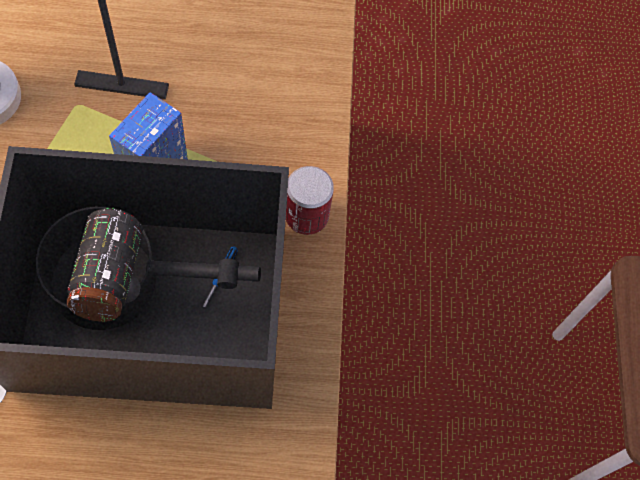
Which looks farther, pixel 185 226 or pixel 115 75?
pixel 115 75

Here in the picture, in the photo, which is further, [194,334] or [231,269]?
[194,334]

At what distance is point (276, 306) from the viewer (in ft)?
4.08

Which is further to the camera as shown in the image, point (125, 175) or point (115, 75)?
point (115, 75)

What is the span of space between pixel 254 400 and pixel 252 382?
10.1 cm

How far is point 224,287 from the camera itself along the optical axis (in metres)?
1.37

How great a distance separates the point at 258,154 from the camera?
158.6 cm

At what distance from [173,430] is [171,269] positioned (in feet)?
0.79

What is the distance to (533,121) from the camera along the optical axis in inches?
102.74

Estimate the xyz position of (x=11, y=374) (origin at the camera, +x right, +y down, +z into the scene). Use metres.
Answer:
(-0.434, 0.189, 1.301)

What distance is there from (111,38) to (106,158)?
0.27m

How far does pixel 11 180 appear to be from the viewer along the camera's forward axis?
1.31 m

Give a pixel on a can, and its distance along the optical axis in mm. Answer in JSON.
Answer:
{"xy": [309, 200], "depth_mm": 1434}

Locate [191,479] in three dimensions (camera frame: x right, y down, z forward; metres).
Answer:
(-0.189, 0.352, 1.360)

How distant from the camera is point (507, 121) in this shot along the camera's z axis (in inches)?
102.53

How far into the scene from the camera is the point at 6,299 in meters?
1.32

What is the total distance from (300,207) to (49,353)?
0.45m

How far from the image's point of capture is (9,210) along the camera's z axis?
4.291 feet
